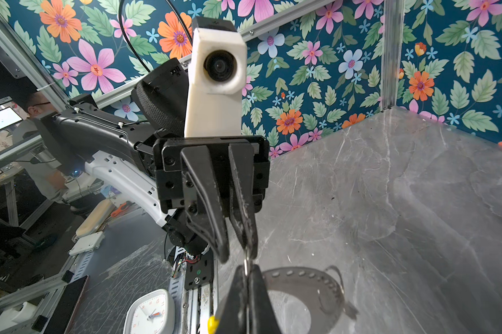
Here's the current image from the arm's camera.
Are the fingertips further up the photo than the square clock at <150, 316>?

yes

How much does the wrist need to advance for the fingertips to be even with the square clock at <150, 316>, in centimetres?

16.1 cm

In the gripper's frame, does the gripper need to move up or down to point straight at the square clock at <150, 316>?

down

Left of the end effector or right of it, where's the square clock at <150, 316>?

left

